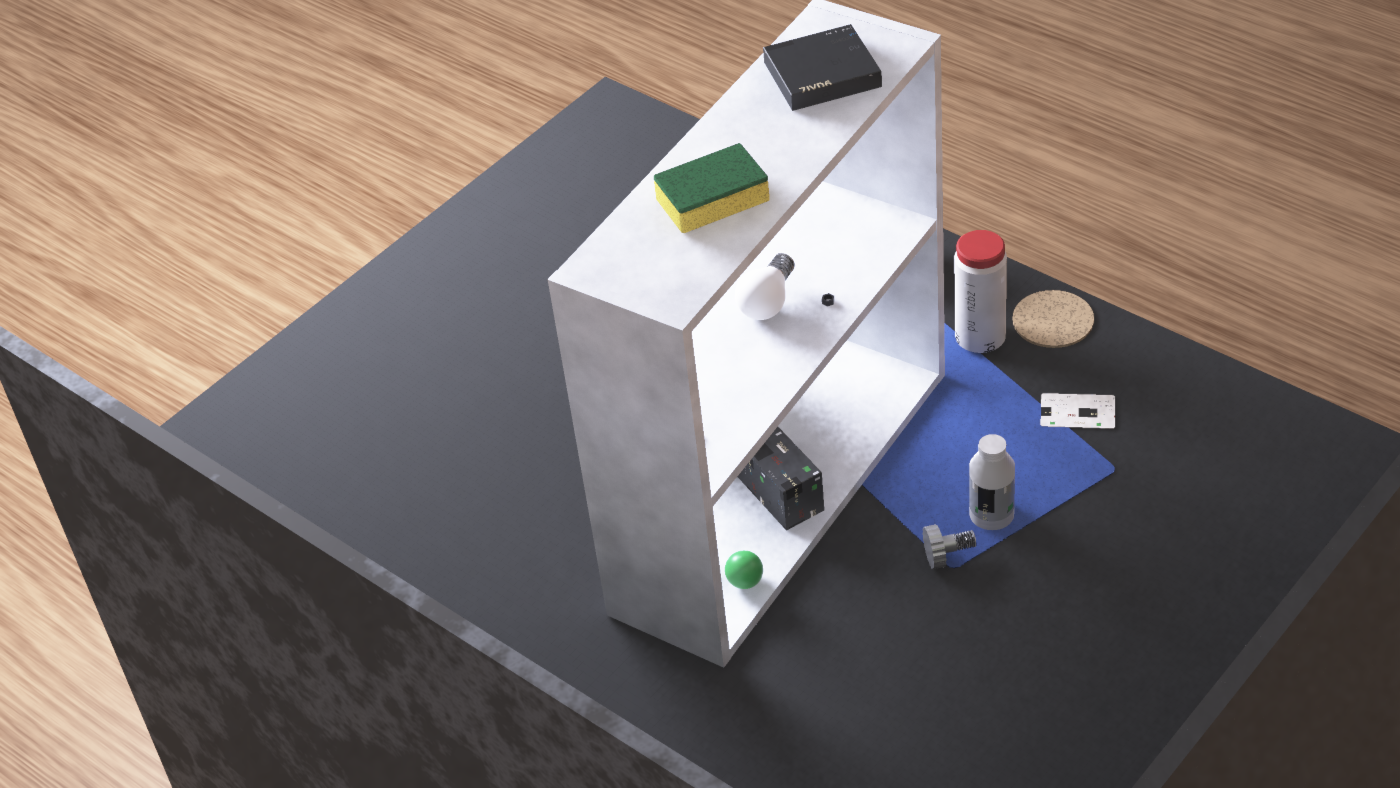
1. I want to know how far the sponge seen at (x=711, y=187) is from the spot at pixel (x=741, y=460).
0.29 m
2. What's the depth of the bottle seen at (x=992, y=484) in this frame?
2.53 m
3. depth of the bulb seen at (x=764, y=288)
2.44 m
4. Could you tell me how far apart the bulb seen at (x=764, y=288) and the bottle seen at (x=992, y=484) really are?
0.34 m
